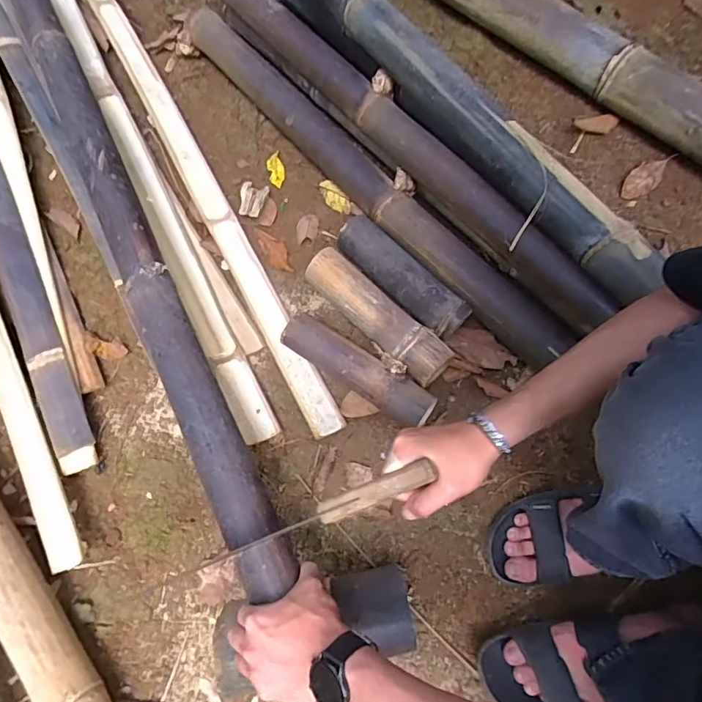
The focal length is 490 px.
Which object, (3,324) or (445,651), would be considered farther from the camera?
(3,324)

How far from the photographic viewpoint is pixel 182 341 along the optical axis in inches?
23.69

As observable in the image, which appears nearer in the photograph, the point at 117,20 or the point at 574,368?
the point at 574,368

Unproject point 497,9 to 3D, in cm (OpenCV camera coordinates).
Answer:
(24.0, -55.9, 82.5)

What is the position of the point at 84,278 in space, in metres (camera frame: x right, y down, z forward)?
(-0.420, -0.114, 0.791)

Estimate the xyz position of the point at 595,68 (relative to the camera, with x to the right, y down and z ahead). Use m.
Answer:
(0.381, -0.439, 0.777)

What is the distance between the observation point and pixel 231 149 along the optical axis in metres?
0.905

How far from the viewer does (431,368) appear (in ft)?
2.238

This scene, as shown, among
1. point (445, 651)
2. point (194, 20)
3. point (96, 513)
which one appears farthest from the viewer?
point (194, 20)

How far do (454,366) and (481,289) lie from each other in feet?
0.390

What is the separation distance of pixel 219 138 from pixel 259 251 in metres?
0.260

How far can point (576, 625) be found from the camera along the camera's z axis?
0.547 metres

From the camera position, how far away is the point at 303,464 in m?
0.691

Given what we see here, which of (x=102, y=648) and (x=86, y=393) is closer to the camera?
(x=102, y=648)

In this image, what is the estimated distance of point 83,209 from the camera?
804 millimetres

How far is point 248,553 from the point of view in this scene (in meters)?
0.502

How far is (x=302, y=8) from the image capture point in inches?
33.02

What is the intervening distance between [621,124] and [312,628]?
2.830ft

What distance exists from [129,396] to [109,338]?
0.099 meters

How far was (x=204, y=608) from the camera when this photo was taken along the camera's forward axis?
63.2cm

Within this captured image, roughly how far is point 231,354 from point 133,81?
594mm

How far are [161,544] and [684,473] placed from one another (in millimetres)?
618

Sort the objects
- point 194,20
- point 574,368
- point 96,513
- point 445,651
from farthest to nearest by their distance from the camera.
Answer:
point 194,20, point 96,513, point 445,651, point 574,368
